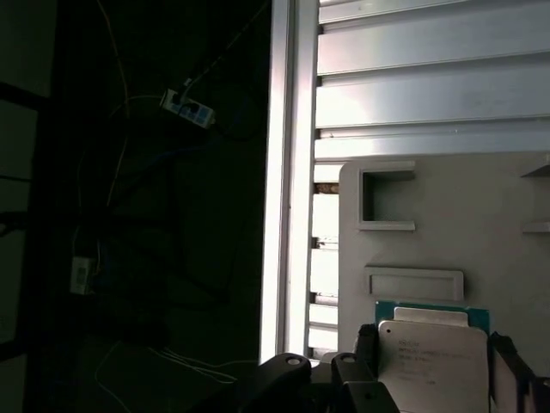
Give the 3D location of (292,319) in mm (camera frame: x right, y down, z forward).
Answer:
(13, 72, 230)

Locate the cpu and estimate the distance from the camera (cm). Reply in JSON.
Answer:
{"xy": [430, 356], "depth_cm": 13.8}

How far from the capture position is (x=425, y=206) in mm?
206

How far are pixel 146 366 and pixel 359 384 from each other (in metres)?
1.16

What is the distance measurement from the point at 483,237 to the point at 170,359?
1059 mm

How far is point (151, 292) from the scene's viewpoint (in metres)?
1.09

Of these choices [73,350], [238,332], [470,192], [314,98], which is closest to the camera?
[470,192]

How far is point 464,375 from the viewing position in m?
0.13

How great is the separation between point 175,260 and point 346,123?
92.7 centimetres

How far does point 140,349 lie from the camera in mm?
1096

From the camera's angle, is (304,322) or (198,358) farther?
(198,358)

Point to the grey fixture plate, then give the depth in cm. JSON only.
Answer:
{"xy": [447, 216], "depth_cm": 20.1}

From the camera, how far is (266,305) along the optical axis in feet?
0.77

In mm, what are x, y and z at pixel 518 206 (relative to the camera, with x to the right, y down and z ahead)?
(138, -3, 189)

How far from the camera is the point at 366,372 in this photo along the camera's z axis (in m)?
0.11

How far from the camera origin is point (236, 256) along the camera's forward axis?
99.0 centimetres

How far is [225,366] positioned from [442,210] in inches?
36.63

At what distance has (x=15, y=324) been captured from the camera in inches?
45.03

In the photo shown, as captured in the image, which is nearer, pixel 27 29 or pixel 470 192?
pixel 470 192
